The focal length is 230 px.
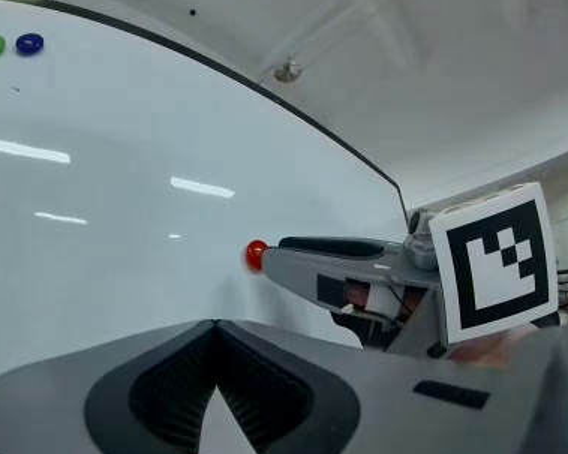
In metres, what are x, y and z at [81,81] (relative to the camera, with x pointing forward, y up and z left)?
(0.130, 0.137, 0.180)

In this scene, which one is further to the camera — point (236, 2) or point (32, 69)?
point (236, 2)

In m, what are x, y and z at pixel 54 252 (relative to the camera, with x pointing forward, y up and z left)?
(0.102, -0.021, 0.150)

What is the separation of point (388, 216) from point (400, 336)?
502mm

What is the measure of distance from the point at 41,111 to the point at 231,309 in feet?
0.800

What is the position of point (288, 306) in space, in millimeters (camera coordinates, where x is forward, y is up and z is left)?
(249, -87, -7)

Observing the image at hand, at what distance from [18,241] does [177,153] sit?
0.155m

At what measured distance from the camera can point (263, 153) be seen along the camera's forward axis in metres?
0.284

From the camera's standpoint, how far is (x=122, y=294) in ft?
0.434

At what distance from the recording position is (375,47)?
210.7 centimetres

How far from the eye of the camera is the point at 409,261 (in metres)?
0.153

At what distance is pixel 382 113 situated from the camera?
271.7 cm

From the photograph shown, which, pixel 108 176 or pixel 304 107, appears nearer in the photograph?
pixel 108 176

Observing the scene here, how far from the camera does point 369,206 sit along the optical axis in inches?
19.47

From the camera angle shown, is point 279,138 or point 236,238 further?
point 279,138

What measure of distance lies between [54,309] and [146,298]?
6.6 cm

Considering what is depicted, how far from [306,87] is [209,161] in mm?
2812

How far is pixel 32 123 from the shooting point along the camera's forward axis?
96 millimetres

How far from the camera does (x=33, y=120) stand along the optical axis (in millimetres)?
96

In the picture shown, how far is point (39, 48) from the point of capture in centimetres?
9.5

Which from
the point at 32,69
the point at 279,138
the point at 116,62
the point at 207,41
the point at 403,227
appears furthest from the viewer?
the point at 207,41

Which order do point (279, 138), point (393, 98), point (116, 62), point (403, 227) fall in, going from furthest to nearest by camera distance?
point (393, 98) > point (403, 227) > point (279, 138) > point (116, 62)

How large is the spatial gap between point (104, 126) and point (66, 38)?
133 mm
